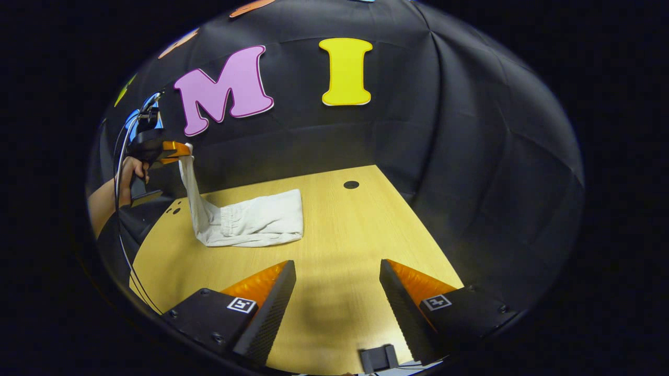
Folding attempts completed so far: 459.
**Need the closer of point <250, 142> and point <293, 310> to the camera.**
point <293, 310>

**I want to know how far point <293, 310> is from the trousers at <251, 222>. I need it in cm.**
approximately 29.4 cm

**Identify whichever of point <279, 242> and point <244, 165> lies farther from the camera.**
point <244, 165>

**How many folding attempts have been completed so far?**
459 folding attempts

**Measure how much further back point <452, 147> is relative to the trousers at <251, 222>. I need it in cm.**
approximately 9.3 cm

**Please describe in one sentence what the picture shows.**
A fisheye view shows gripper jaws in the foreground and a pale folded garment or cloth on a wooden table, with another hand-held gripper lifting one end of it in front of a black fabric backdrop bearing colourful letters.

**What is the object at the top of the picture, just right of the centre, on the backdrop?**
It is a yellow letter I.

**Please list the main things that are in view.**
Table, pale cloth item, grippers, a hand, cables, colourful letters, black backdrop

